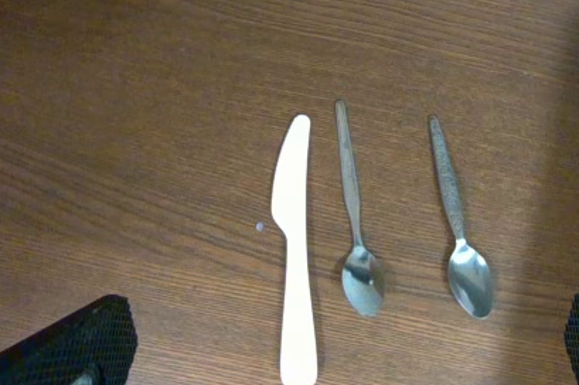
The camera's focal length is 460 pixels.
Question: Which side of the steel spoon at pixel (470, 276) is the white knife at pixel (288, 196) not on, left or right?
Answer: Right

Question: From the camera's view, which of the two is not the leftmost: the white knife at pixel (288, 196) or the steel spoon at pixel (470, 276)?
Answer: The steel spoon

